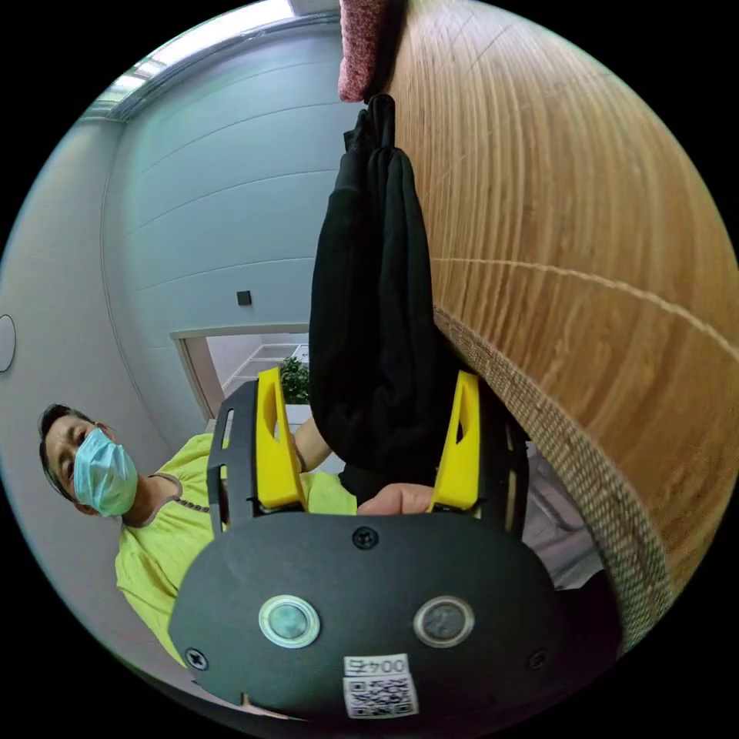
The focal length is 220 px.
Let me know whether point (282,521) is farther from the camera than 4.3 in. Yes or no? -> no
How far away does point (478,526) sit from the point where this was shot? -> approx. 2 in
From the camera, how far is point (260,530)? -> approx. 2 in
Check: point (435,547) nearer than 3 in to camera? Yes or no? -> yes
Judging from the image, how far is point (478,526) from point (270,539)? -> approx. 2 in
